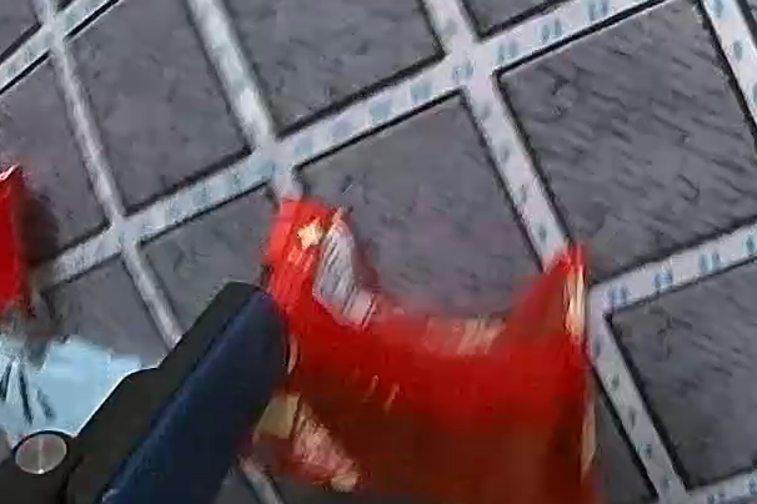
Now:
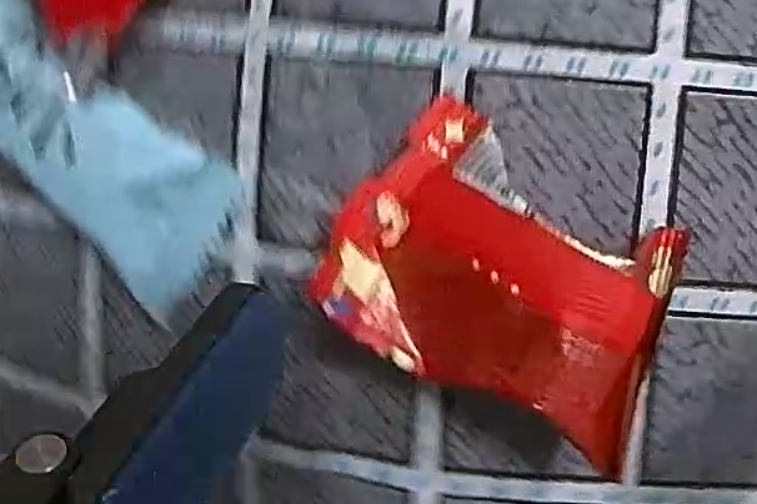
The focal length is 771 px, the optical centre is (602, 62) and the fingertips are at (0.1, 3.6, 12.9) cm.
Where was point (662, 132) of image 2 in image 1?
[500, 132]
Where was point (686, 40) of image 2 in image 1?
[471, 23]
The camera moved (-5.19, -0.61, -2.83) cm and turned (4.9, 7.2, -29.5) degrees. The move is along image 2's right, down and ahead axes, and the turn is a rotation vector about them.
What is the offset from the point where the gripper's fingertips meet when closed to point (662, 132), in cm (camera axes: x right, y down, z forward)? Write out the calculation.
Match in image 1: (500, 132)
Lens distortion: small
Corrected for the turn = (500, 132) rotated by (-4.9, -7.2, 29.5) degrees = (363, 112)
Shift in x = 363 − 662 = -299 px
Pixels from centre = 363 − 602 = -239 px
Depth = (focal length × move right − pixels from centre × move ahead) ÷ shift = (771 × (-5.19) − (-239) × (-2.83)) ÷ (-299) = (-4001.49 − 676.37) ÷ (-299) = -4677.86 ÷ (-299) = 15.6 cm
Right of the camera = (x − centre x) × depth ÷ focal length = (662 − 602) × 15.6 ÷ 771 = 1.2 cm
Down from the camera = (y − centre y) × depth ÷ focal length = (132 − 62) × 15.6 ÷ 771 = 1.4 cm
Offset = (right, down, depth) − fingertips = (1.2, 1.4, 15.6) − (0.1, 3.6, 12.9) = (1.1, -2.2, 2.7) cm
Is that point where the fingertips would close? no
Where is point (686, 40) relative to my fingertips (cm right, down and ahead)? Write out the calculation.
Match in image 1: (471, 23)
Lens distortion: small
Corrected for the turn = (471, 23) rotated by (-4.9, -7.2, 29.5) degrees = (394, 0)
Shift in x = 394 − 686 = -292 px
Pixels from centre = 394 − 602 = -208 px
Depth = (focal length × move right − pixels from centre × move ahead) ÷ shift = (771 × (-5.19) − (-208) × (-2.83)) ÷ (-292) = (-4001.49 − 588.64) ÷ (-292) = -4590.13 ÷ (-292) = 15.7 cm
Right of the camera = (x − centre x) × depth ÷ focal length = (686 − 602) × 15.7 ÷ 771 = 1.7 cm
Down from the camera = (y − centre y) × depth ÷ focal length = (40 − 62) × 15.7 ÷ 771 = -0.4 cm
Offset = (right, down, depth) − fingertips = (1.7, -0.4, 15.7) − (0.1, 3.6, 12.9) = (1.6, -4.0, 2.8) cm
Is that point where the fingertips would close? no
